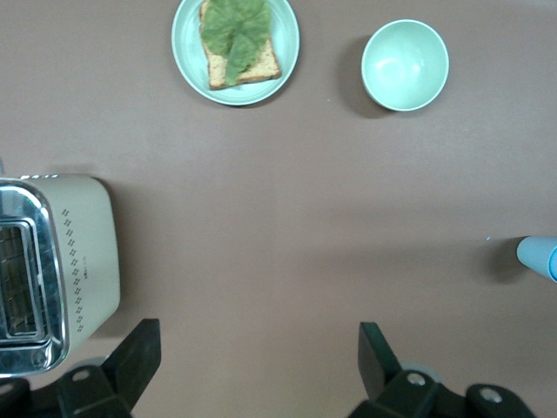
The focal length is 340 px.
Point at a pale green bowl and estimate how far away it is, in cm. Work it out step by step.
Location: (405, 60)
Edges: (361, 65), (448, 65)
Apparent size = 448 − 361 = 87 px
Physical size ≈ 13.3 cm
Distance = focal length × physical size ÷ apparent size = 340 × 13.3 ÷ 87 = 52.0 cm
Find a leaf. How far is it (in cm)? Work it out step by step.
Location: (237, 25)
Edges: (204, 42), (265, 42)
Apparent size = 265 − 204 = 61 px
Physical size ≈ 9.5 cm
Distance = focal length × physical size ÷ apparent size = 340 × 9.5 ÷ 61 = 53.0 cm
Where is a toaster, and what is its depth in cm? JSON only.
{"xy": [58, 250], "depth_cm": 41.5}
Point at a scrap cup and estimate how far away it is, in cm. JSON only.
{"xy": [536, 252], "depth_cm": 56.4}
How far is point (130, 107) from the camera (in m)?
0.558
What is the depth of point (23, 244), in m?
0.407
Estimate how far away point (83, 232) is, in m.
0.467
